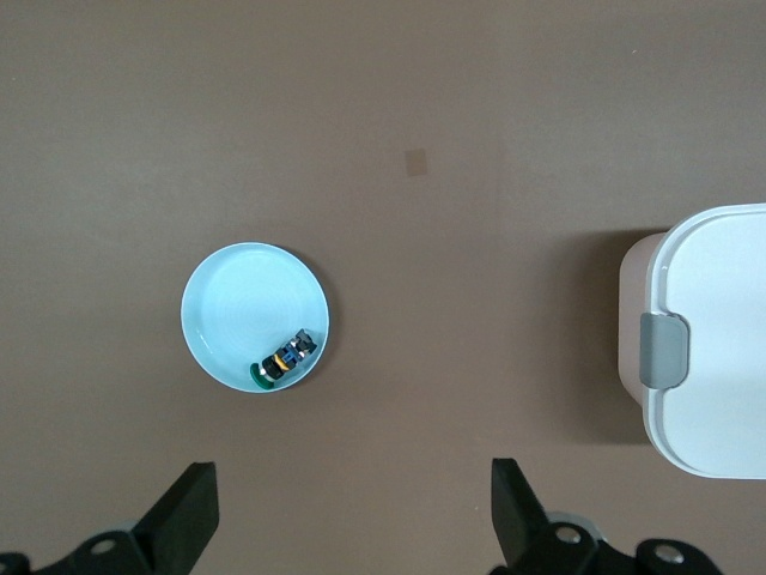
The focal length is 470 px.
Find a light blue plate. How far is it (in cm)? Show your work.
Position in the image: (251, 296)
Edge pixels: (254, 243), (254, 392)
Size in pixels = 392 - 243 = 149 px
Actual size ≈ 18.2 cm
Distance = focal length × actual size / size in pixels = 470 × 18.2 / 149 = 57.4 cm
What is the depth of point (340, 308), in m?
0.57
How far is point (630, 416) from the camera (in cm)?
54.6
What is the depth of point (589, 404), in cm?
54.9
